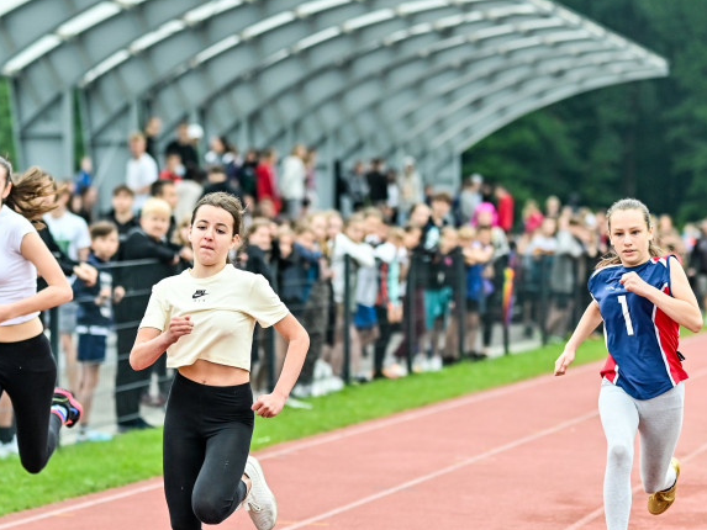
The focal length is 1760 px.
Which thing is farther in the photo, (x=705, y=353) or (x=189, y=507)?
(x=705, y=353)

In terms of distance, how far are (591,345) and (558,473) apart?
15814mm

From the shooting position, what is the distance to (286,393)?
23.7ft

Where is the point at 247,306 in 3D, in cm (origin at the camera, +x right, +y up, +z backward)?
(-44, -17, -739)

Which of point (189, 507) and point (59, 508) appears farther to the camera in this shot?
point (59, 508)

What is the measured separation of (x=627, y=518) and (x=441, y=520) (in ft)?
8.76

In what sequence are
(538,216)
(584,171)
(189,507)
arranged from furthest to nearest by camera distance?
(584,171) → (538,216) → (189,507)

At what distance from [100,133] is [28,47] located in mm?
4939

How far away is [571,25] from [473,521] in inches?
1157

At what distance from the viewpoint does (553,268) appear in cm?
2764

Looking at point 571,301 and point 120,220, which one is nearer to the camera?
point 120,220

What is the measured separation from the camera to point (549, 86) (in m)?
50.4

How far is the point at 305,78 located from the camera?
38.3m

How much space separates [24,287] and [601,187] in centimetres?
6849

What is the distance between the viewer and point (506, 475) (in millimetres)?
12816

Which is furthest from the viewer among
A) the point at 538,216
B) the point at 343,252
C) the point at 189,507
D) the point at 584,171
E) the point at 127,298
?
the point at 584,171

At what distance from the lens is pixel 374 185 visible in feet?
119

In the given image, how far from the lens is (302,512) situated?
10999 mm

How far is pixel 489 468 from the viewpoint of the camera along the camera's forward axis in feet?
43.3

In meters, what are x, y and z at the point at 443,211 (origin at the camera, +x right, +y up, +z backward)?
(1.18, 0.71, -23.25)

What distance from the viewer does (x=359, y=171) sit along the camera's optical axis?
36364 mm

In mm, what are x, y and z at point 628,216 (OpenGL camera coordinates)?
(1281, 227, -8236)

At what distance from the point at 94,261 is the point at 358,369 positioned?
5.83 metres
